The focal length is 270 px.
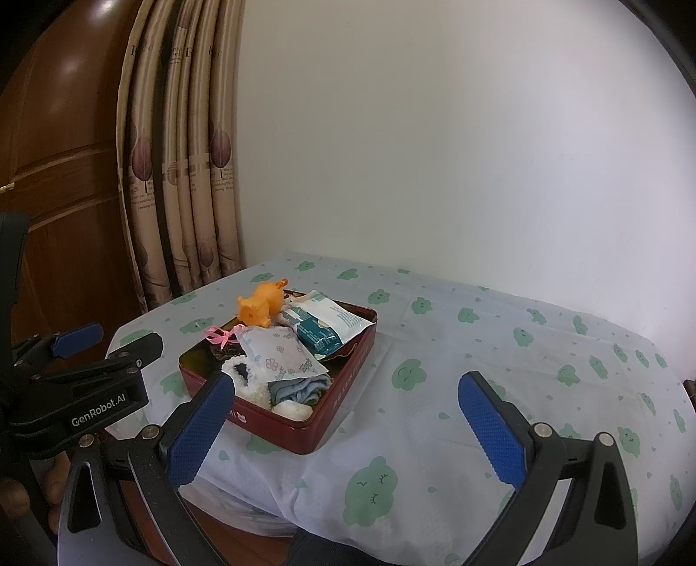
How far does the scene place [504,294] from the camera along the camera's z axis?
0.578 meters

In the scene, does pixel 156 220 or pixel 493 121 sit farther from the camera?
pixel 156 220

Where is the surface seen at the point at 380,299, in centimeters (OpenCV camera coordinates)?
(6.9, 0.9, 55.6)

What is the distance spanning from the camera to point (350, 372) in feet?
1.003

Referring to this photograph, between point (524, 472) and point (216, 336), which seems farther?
point (216, 336)

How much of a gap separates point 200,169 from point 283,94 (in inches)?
14.23

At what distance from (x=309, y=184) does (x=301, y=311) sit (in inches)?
19.54

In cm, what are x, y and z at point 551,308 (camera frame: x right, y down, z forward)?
(49.4, 3.2, 51.3)

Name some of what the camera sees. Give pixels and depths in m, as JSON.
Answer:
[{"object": "floral tissue pack", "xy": [279, 353], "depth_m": 0.279}, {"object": "wet-wipe pack", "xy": [326, 325], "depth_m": 0.343}, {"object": "beige leaf-print curtain", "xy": [179, 166], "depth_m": 0.652}, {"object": "orange toy animal", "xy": [261, 303], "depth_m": 0.337}, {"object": "pink ribbon", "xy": [220, 335], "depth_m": 0.301}, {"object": "red tin box", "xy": [340, 391], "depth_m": 0.281}]

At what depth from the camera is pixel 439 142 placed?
52.4 cm

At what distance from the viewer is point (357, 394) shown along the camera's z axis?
0.313 metres

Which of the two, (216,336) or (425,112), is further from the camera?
(425,112)

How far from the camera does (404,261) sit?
0.689 metres

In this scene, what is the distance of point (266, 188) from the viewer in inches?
31.60

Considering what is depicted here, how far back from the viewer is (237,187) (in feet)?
2.830

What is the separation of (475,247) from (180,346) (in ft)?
2.108

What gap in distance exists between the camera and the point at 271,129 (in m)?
0.705

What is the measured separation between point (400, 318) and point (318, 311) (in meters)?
0.183
